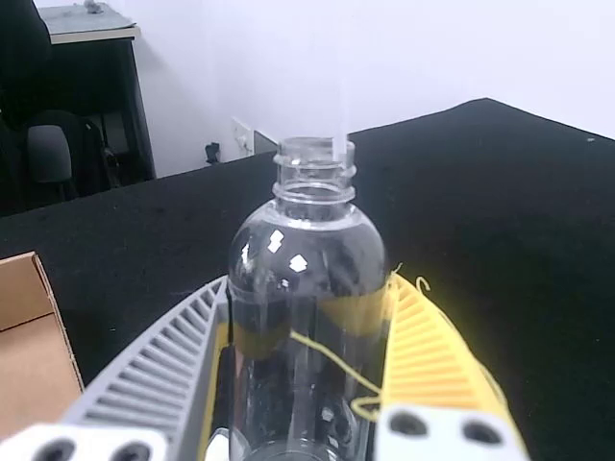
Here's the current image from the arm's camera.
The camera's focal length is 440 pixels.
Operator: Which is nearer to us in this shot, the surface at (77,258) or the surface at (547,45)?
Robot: The surface at (77,258)
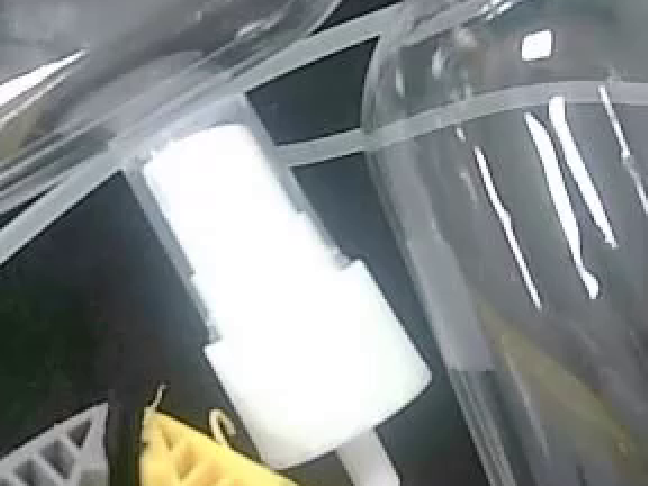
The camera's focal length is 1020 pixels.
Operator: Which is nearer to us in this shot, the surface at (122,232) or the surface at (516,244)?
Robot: The surface at (516,244)
